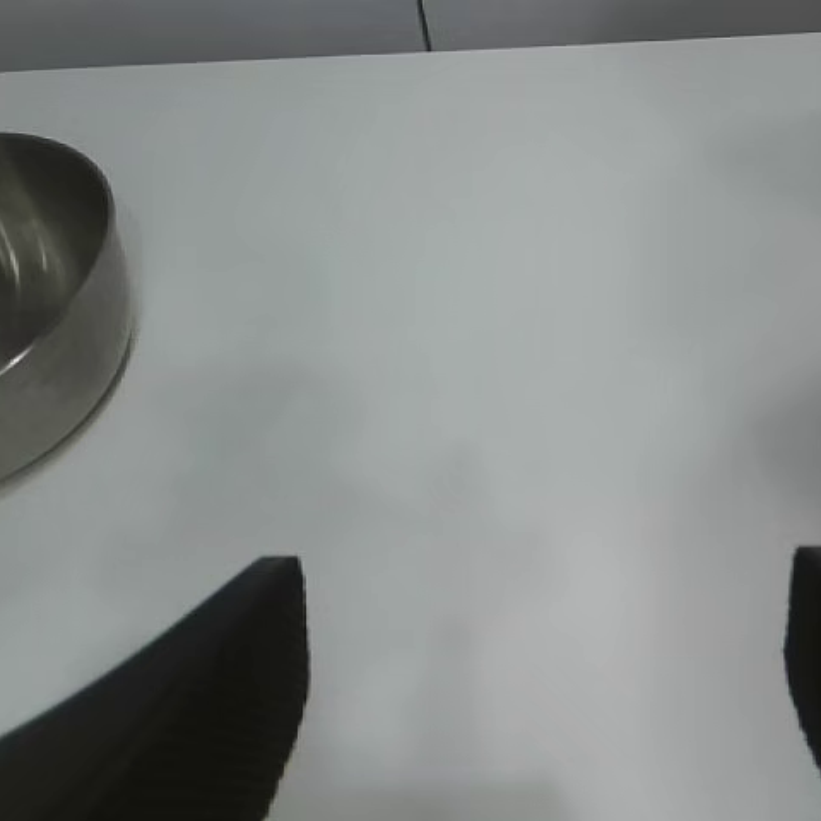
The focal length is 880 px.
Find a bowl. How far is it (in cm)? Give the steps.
Location: (52, 265)
Edges: (54, 142), (54, 448)
Apparent span = 448 - 142 = 306 px
Actual span ≈ 15.6 cm
Distance = focal length · actual span / apparent span = 880 · 15.6 / 306 = 44.9 cm
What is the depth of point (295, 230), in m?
0.501
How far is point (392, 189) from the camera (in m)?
0.519
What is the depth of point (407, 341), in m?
0.444
